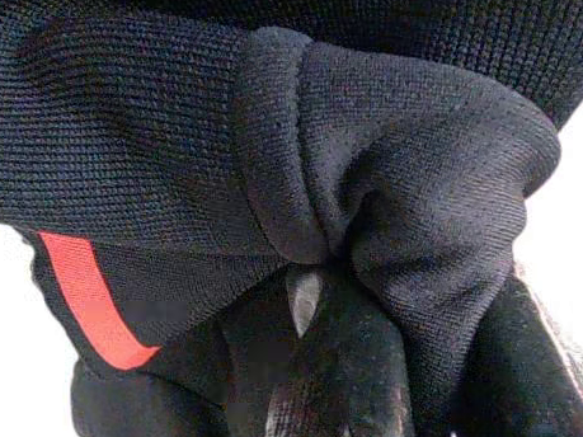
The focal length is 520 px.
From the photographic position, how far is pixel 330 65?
0.067 m

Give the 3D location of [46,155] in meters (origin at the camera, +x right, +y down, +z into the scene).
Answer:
(-0.037, -0.010, 0.083)

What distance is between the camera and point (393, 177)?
62mm

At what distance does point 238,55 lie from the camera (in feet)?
0.223

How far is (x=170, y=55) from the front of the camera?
0.230 feet

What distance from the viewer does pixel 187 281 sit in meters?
0.120

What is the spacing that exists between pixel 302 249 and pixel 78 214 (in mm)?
37

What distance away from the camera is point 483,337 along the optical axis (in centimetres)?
6.2

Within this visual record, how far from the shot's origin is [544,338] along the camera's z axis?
0.194ft

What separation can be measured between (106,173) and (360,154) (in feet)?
0.129

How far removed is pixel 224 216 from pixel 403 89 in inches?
1.20

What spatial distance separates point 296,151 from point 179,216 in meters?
0.023

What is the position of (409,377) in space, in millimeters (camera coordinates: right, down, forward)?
(15, 20, 65)

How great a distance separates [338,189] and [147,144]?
0.028 metres

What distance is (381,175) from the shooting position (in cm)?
6.3

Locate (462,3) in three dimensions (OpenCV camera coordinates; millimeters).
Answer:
(22, -27, 65)

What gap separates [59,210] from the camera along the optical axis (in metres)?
0.084
